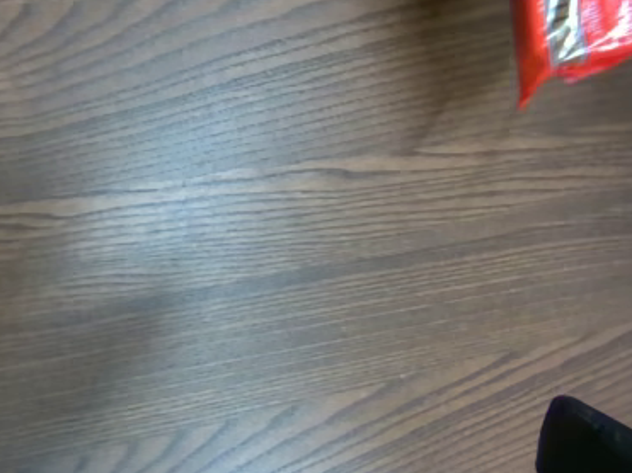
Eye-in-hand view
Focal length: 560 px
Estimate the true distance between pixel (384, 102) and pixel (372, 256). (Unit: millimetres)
Somewhere around 110 millimetres.

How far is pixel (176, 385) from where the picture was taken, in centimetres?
Roughly 35.4 centimetres from the viewpoint.

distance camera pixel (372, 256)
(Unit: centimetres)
Maybe 40.5 centimetres.

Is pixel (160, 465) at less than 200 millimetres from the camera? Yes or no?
no

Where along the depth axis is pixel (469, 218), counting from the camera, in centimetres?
Depth: 43.5 centimetres.

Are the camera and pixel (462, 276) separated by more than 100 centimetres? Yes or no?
no

